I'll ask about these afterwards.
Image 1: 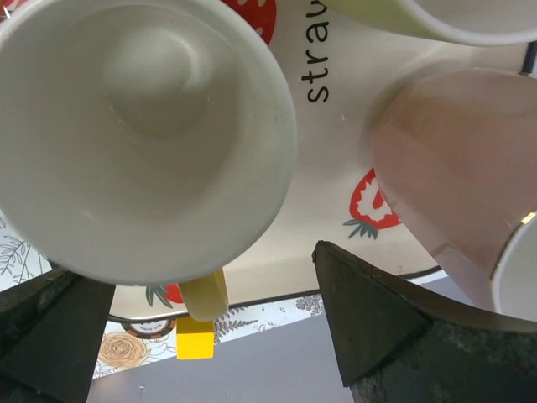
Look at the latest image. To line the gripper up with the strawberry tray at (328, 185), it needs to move 2.6 in right.
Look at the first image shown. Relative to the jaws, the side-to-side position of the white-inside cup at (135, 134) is 1.3 in left.
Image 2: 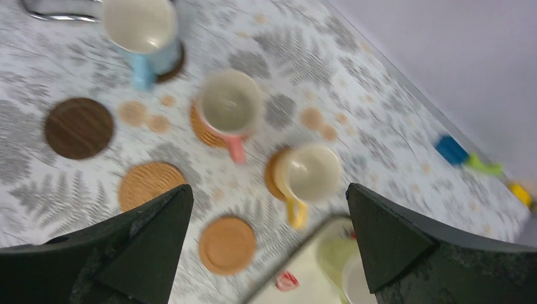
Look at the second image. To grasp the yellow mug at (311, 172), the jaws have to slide right.
